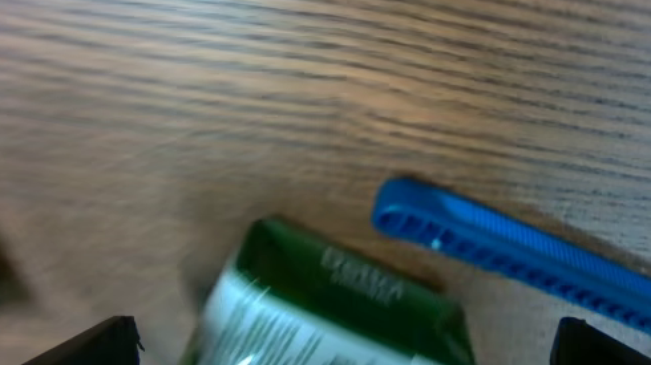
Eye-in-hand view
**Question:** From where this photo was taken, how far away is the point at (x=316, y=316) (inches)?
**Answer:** 3.4

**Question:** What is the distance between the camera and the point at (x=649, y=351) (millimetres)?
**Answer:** 113

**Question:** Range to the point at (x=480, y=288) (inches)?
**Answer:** 4.3

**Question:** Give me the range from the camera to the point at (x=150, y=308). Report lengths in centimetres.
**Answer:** 12.3

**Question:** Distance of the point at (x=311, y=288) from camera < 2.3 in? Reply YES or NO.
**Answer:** NO.

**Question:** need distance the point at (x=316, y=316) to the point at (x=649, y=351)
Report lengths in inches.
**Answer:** 3.8

